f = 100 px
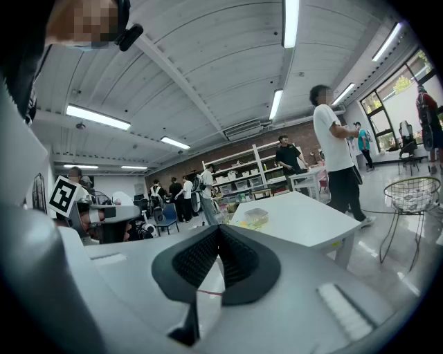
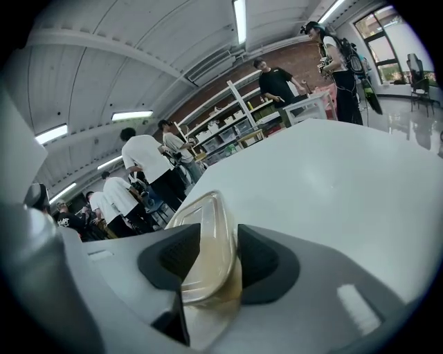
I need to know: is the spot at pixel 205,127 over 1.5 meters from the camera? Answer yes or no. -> yes
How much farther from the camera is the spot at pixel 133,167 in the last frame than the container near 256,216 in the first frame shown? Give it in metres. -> 0.57 meters
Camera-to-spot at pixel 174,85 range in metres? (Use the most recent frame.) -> 2.33 meters
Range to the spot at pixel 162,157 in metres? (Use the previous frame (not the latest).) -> 4.56 meters
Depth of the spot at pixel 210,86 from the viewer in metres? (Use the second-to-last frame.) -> 1.74 meters
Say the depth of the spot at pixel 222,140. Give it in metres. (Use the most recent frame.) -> 3.07 meters
